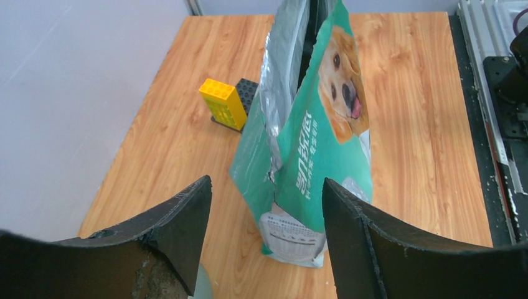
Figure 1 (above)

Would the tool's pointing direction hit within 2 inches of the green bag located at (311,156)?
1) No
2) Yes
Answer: 2
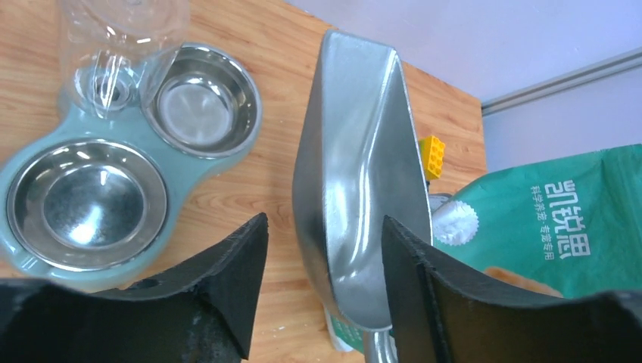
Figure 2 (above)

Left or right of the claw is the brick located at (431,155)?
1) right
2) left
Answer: 1
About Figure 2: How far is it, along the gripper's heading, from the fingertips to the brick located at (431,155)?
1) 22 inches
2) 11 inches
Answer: 2
